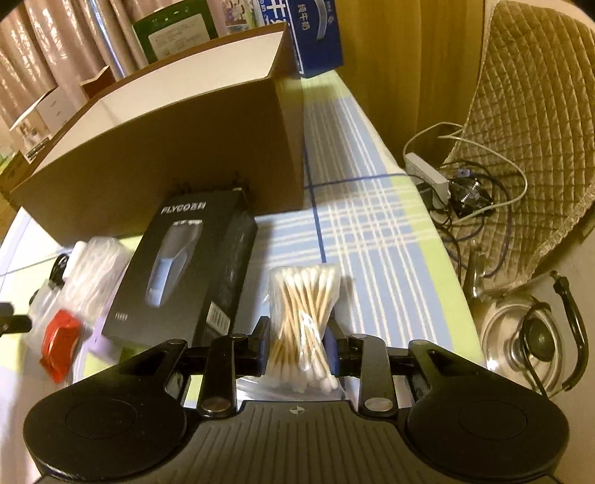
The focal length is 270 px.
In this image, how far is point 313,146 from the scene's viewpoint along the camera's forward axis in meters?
0.284

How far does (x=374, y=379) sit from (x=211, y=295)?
116 mm

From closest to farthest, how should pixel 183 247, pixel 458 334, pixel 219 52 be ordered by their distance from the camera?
pixel 458 334 → pixel 183 247 → pixel 219 52

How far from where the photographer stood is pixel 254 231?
0.741 feet

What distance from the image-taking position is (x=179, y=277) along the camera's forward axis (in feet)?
0.537

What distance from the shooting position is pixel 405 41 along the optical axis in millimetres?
474

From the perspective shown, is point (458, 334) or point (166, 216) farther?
point (166, 216)

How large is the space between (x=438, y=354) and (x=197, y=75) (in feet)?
1.429

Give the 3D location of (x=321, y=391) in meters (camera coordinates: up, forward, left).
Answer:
(-0.060, 0.115, -0.011)

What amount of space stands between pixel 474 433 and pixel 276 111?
17.8cm

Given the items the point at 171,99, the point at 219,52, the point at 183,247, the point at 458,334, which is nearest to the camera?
the point at 458,334

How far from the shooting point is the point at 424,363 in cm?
7.2

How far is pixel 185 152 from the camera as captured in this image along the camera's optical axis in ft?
0.591

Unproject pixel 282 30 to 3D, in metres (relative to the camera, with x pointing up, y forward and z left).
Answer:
(0.300, 0.278, 0.019)

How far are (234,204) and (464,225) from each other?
0.572 meters

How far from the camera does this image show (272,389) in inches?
4.69

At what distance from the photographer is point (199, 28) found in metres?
0.317

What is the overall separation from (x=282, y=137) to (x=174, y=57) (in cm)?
29.8

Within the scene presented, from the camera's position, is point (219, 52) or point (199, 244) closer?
point (199, 244)

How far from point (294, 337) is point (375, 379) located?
6.6 cm

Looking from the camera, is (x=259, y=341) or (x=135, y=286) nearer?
(x=259, y=341)

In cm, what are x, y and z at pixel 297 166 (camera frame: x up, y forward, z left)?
(7.1, 20.9, 0.0)

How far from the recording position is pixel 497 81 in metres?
0.409
